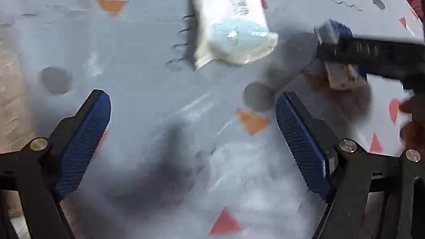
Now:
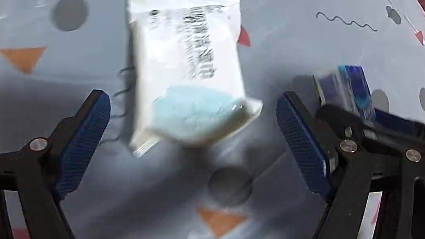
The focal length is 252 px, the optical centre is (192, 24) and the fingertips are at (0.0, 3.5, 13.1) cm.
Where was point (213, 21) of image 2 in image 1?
out of view
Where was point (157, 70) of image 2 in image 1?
[212, 10]
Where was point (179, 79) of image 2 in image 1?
[227, 15]
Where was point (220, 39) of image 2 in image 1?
out of view
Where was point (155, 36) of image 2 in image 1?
out of view
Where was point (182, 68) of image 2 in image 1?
[228, 9]
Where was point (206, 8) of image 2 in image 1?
out of view
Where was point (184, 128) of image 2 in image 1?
[230, 43]
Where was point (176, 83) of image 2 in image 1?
[225, 16]
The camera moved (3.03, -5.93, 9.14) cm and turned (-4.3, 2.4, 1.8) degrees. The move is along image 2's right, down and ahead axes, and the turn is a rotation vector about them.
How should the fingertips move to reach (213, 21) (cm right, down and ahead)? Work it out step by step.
In image 1: out of view, so can't triangulate
Depth ≈ 17.1 cm
Right of the camera = (x − centre x) × depth ÷ focal length = (213 − 192) × 17.1 ÷ 252 = 1.4 cm
Down from the camera = (y − centre y) × depth ÷ focal length = (21 − 24) × 17.1 ÷ 252 = -0.2 cm
Offset = (right, down, depth) − fingertips = (1.4, -0.2, 17.1) − (0.0, 3.5, 13.1) = (1.4, -3.7, 4.0) cm
Between the fingers? no
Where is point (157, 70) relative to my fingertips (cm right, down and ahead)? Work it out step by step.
In image 1: (212, 10)
Lens distortion: small
Corrected for the turn = (212, 10) rotated by (4.3, -2.4, -1.8) degrees = (201, -9)
Shift in y = -9 − 70 = -79 px
Pixels from centre = -9 − 24 = -33 px
Depth = (focal length × move down − pixels from centre × move ahead) ÷ shift = (252 × (-5.93) − (-33) × 9.14) ÷ (-79) = (-1494.36 − (-301.62)) ÷ (-79) = -1192.74 ÷ (-79) = 15.1 cm
Right of the camera = (x − centre x) × depth ÷ focal length = (157 − 192) × 15.1 ÷ 252 = -2.1 cm
Down from the camera = (y − centre y) × depth ÷ focal length = (70 − 24) × 15.1 ÷ 252 = 2.8 cm
Offset = (right, down, depth) − fingertips = (-2.1, 2.8, 15.1) − (0.0, 3.5, 13.1) = (-2.1, -0.7, 2.0) cm
Between the fingers? no
